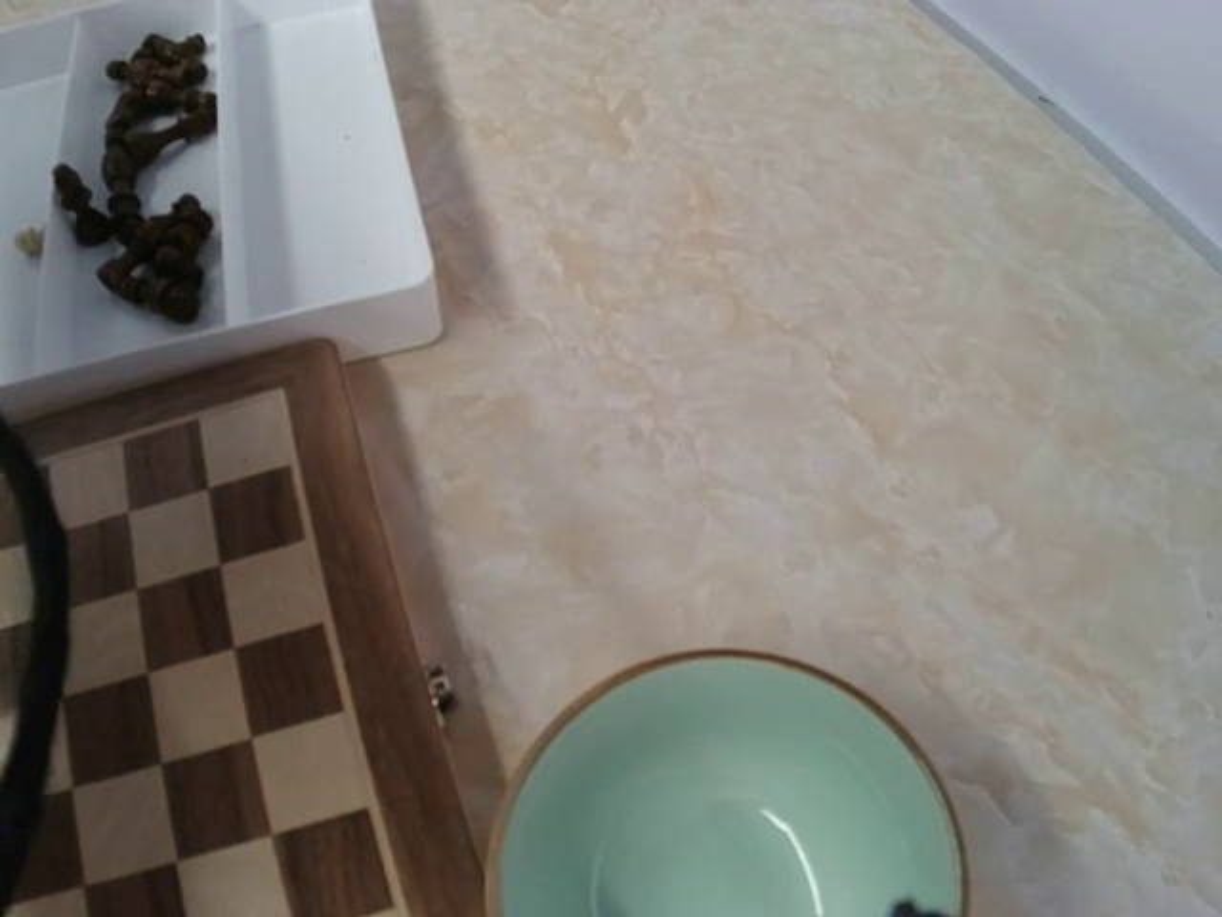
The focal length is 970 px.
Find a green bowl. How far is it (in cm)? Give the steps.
Location: (726, 803)
Endpoints: (512, 783), (942, 783)
Size in the image = 942 - 512 = 430 px
Actual size ~ 11.1 cm
Depth = focal length * actual size / size in the image = 970 * 11.1 / 430 = 25.0 cm
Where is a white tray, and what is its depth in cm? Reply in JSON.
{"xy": [306, 191], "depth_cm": 43.5}
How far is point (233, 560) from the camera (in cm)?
31.1
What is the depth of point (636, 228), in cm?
42.5
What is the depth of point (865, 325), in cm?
39.7
